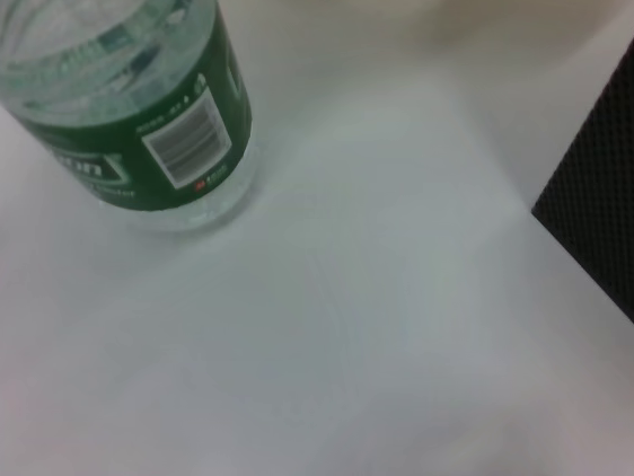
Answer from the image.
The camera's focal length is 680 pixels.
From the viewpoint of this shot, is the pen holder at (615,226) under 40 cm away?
yes
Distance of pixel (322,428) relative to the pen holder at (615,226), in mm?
102 mm
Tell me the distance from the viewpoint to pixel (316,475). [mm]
202 mm
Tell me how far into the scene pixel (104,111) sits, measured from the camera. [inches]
6.0 in
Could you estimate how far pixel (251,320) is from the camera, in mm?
219 mm
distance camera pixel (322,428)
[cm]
20.7 cm
